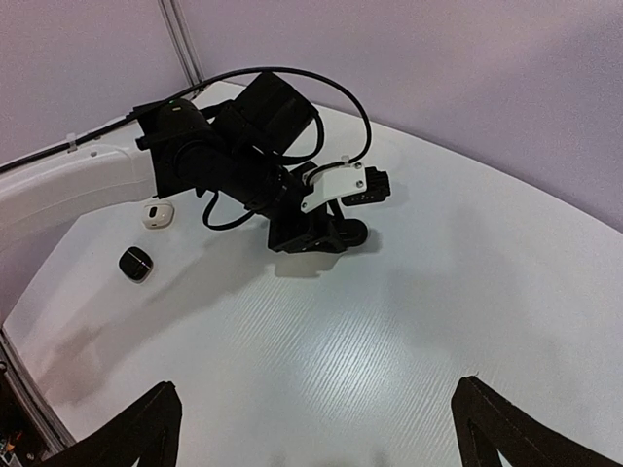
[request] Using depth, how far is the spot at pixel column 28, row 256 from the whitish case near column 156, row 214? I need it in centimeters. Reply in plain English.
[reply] Just about 31.8 centimeters.
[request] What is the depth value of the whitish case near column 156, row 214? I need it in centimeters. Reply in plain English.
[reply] 47.7 centimeters or so.
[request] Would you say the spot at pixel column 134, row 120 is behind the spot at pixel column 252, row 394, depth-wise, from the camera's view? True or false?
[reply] false
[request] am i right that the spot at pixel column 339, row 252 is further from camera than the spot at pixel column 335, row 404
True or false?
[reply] true
